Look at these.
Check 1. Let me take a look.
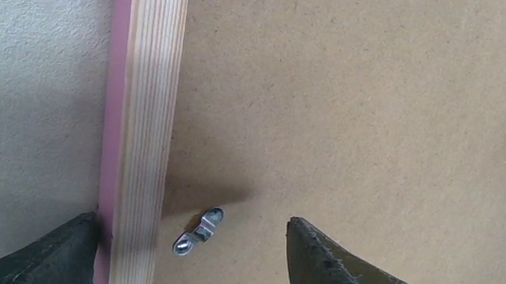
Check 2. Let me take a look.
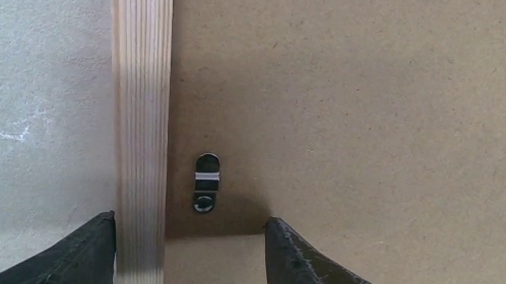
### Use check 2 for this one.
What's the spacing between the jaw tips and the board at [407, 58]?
About 88 millimetres straight-line.

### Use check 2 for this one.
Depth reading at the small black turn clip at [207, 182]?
144 millimetres from the camera.

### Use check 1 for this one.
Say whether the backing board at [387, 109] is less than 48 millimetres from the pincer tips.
no

